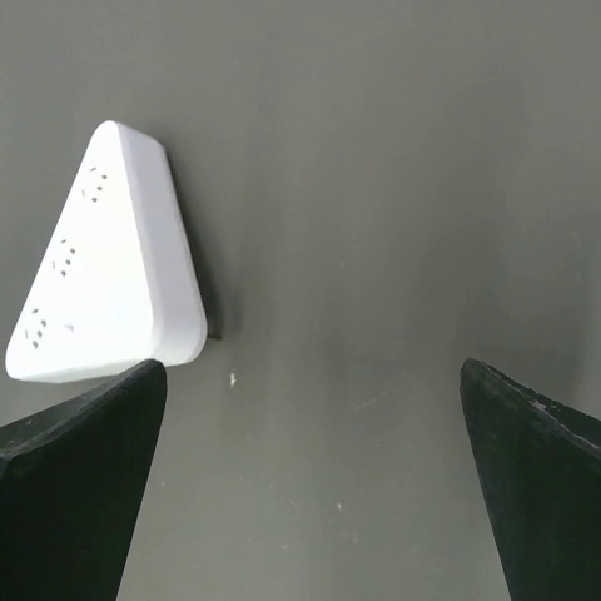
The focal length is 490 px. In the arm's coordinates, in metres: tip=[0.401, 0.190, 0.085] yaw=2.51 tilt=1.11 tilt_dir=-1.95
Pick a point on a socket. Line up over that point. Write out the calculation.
Socket: at (113, 303)
Spot straight below the gripper: (387, 377)
Offset right in the picture: about -0.117 m
Offset up in the picture: about 0.033 m
Picture right, in the arm's axes = (cos(yaw), sin(yaw)) = (cos(2.51), sin(2.51)) = (-0.807, 0.590)
Picture up, in the arm's axes = (-sin(yaw), cos(yaw)) = (-0.590, -0.807)
Move = offset right * picture right + offset up * picture up = -0.117 * (-0.807, 0.590) + 0.033 * (-0.590, -0.807) = (0.075, -0.096) m
Goal = tip + move = (0.401, 0.190) + (0.075, -0.096) = (0.476, 0.094) m
Length of the move = sqrt(0.075^2 + (-0.096)^2) = 0.122 m
Lined up already (within 0.02 m)? 0.122 >= 0.02, so no
